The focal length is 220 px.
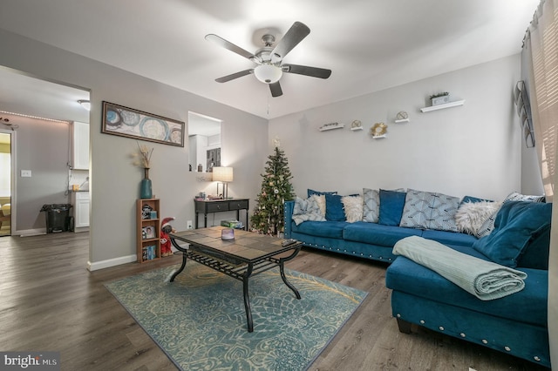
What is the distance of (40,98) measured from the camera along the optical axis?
4012 mm

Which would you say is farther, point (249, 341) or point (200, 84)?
point (200, 84)

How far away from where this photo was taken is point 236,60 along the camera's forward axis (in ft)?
9.21

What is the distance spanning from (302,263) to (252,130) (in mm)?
3135

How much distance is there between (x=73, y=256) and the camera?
10.9ft

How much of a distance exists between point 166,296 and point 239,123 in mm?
3500

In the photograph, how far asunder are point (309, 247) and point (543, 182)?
2.76 m

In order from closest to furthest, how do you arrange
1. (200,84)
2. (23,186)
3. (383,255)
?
(383,255)
(200,84)
(23,186)

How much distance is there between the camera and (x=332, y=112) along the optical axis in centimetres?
436

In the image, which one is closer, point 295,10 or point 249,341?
point 249,341

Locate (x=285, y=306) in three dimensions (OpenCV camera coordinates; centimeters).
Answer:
(6, 106, 195)

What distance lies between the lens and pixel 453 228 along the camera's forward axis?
2730mm

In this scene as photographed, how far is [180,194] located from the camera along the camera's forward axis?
3.77 metres

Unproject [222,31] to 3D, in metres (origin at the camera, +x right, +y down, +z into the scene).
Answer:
(-0.58, -1.60, 2.33)

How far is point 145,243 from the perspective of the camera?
10.7 feet

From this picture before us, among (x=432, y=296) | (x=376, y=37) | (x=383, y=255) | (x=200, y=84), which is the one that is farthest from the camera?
(x=200, y=84)

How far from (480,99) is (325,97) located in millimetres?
2184

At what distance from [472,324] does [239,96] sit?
4.04 meters

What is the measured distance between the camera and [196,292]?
2209mm

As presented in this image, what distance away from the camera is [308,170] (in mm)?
4711

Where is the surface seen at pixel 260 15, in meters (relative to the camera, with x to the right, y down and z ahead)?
(-0.17, -1.59, 2.09)

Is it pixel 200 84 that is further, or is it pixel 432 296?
pixel 200 84

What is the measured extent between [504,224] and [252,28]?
9.37ft
